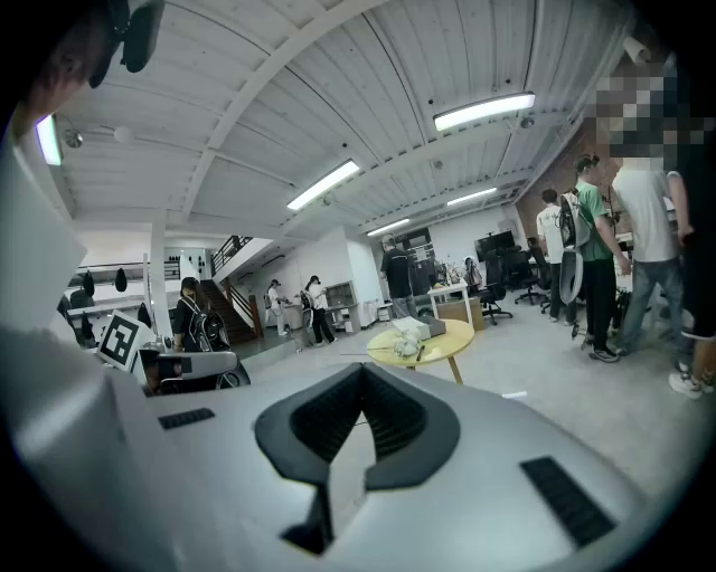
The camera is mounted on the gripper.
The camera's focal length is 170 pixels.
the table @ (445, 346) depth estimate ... 0.68 meters
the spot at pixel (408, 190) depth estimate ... 3.39 meters
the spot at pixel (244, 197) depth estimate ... 2.23 meters
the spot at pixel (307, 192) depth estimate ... 2.05 meters
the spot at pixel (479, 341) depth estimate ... 1.92 meters
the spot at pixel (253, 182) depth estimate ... 2.00 meters
